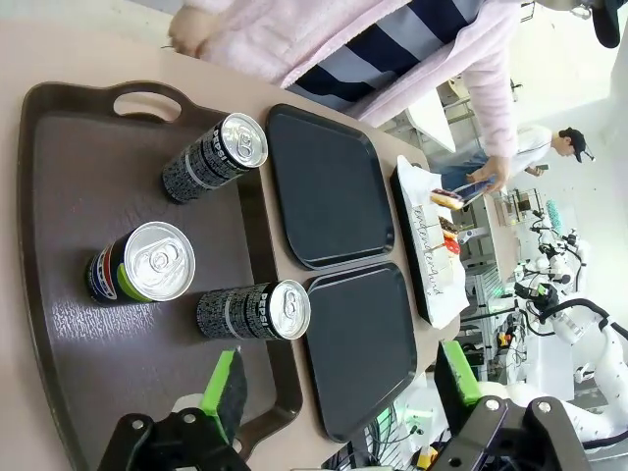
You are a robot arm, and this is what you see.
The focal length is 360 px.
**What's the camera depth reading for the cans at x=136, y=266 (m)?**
0.200

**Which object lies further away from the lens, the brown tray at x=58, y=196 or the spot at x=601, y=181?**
spot at x=601, y=181

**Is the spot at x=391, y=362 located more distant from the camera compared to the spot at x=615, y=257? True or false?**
False.

